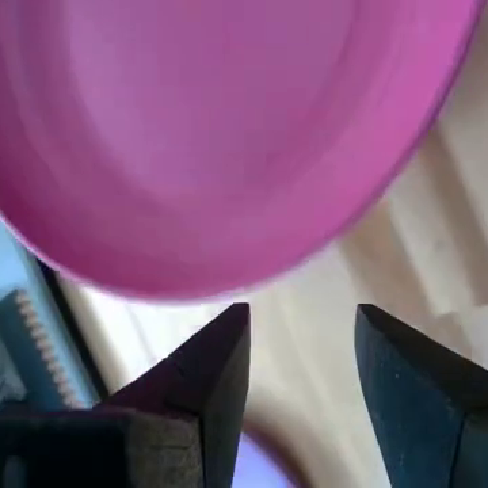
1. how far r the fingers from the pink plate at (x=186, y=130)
86 mm
